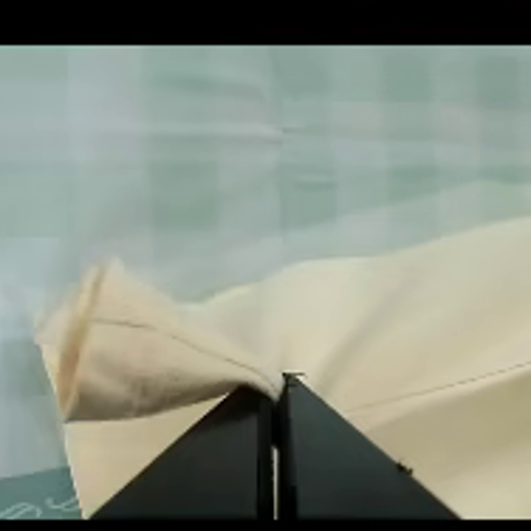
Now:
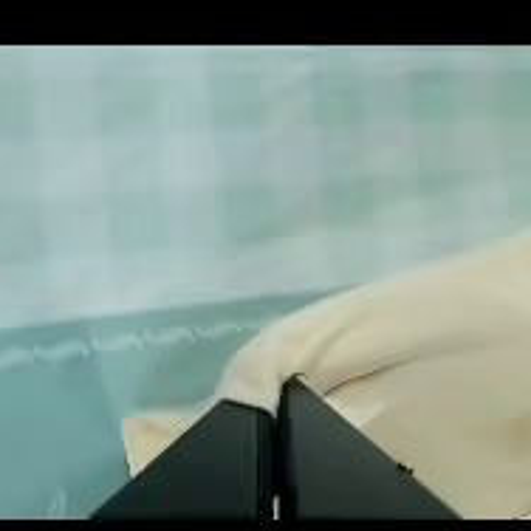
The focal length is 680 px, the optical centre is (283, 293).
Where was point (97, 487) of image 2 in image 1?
out of view
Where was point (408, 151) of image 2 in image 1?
[376, 254]
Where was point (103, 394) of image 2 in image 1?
out of view
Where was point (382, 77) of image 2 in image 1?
[352, 166]
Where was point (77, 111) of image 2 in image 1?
out of view
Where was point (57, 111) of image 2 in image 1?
out of view
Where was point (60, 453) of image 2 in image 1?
out of view
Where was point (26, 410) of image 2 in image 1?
out of view
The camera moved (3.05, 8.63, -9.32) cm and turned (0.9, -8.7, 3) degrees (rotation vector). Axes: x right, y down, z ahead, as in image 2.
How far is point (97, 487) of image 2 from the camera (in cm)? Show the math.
Same point in image 1: out of view, so can't triangulate
Depth by eye ≈ 44.1 cm
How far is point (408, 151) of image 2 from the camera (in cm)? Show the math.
Same point in image 1: (376, 254)
Lens distortion: small
With the camera's turn undone = (376, 254) rotated by (-0.9, 8.7, -3) degrees = (482, 256)
Shift in y = 256 - 151 = 105 px
Pixels from centre = 256 - 293 = -37 px
Depth = (focal length × move down - pixels from centre × move ahead) / shift = (680 × 8.63 - (-37) × (-9.32)) / 105 = (5868.4 - 344.84) / 105 = 5523.56 / 105 = 52.6 cm
